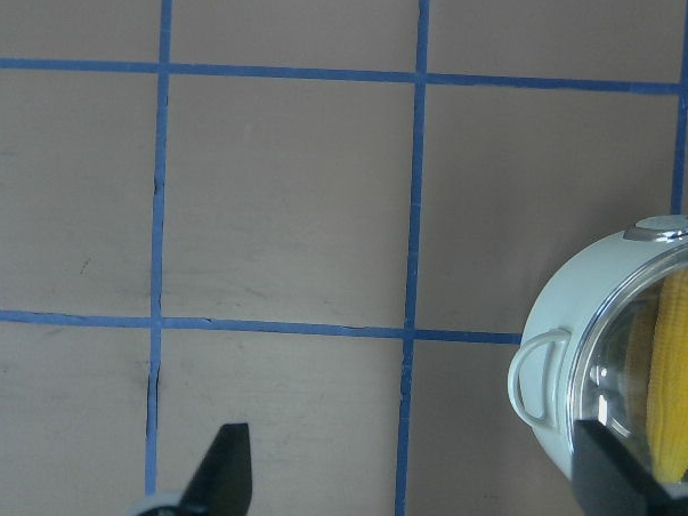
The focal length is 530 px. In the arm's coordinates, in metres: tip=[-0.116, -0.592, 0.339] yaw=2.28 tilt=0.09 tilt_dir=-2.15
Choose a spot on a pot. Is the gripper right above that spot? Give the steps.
Pot: at (569, 309)
Going straight down, the gripper lands at: (388, 297)
Gap right in the picture ≈ 0.134 m
Gap up in the picture ≈ 0.001 m
Picture right, in the arm's axes = (cos(yaw), sin(yaw)) = (cos(2.28), sin(2.28)) = (-0.651, 0.759)
Picture up, in the arm's axes = (-sin(yaw), cos(yaw)) = (-0.759, -0.651)
Move = gap right × picture right + gap up × picture up = 0.134 × (-0.651, 0.759) + 0.001 × (-0.759, -0.651) = (-0.088, 0.101) m
Target = tip + move = (-0.116, -0.592) + (-0.088, 0.101) = (-0.204, -0.491) m
Length of the move = √((-0.088)² + 0.101²) = 0.134 m
Lined up (within 0.02 m)? 0.134 ≥ 0.02, so no
